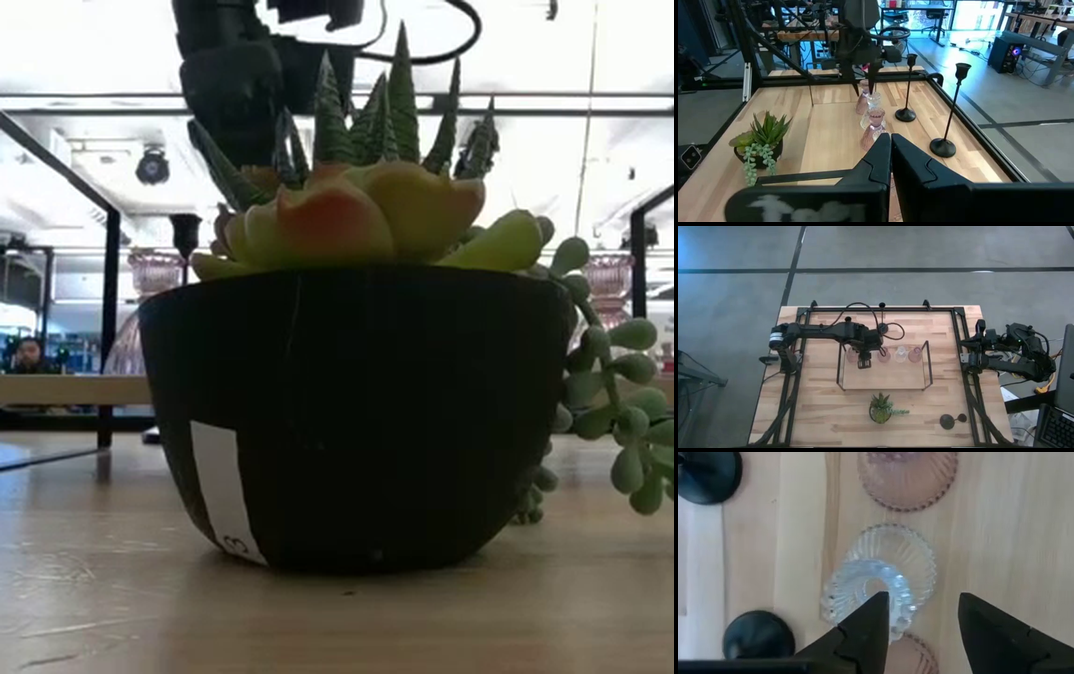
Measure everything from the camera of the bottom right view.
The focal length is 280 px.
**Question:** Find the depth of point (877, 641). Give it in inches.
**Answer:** 3

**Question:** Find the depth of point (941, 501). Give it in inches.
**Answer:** 8

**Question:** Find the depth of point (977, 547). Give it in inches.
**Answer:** 8

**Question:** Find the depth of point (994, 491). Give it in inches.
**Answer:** 7

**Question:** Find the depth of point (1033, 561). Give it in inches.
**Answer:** 7

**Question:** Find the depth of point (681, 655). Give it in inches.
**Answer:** 11

